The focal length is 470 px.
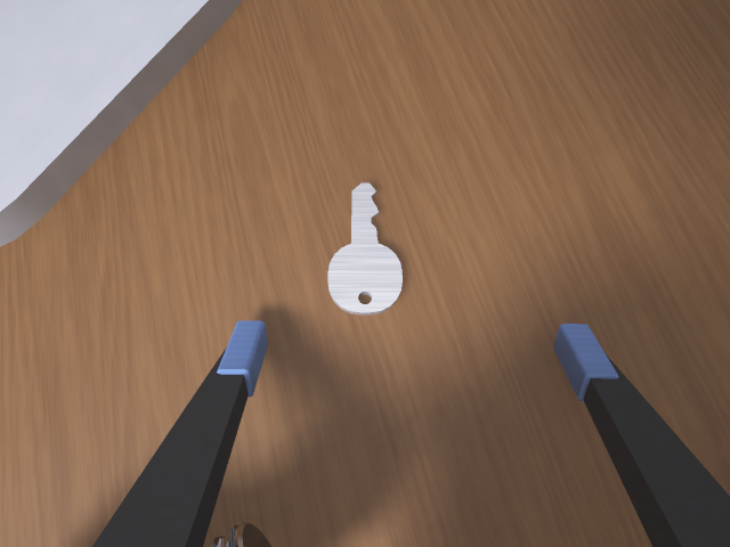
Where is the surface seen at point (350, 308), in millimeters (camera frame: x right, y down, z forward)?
(-4, 10, 138)

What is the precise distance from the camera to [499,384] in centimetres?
13.3

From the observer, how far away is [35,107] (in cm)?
16.2

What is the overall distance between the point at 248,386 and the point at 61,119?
0.118m

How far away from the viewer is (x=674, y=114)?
0.537ft

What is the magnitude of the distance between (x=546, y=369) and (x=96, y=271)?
13.8 centimetres

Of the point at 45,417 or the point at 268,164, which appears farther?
the point at 268,164

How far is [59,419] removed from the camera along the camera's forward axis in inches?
5.14

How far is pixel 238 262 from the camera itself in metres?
0.146

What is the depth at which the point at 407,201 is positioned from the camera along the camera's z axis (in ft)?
0.502

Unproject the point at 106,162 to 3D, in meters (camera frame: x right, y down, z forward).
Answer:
(-0.087, -0.037, 0.158)

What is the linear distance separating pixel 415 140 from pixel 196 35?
0.088 m

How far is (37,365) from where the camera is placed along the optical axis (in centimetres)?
13.6

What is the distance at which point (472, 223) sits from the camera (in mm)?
150

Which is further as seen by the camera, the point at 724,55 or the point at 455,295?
the point at 724,55

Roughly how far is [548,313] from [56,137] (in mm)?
160

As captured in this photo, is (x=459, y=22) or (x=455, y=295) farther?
(x=459, y=22)
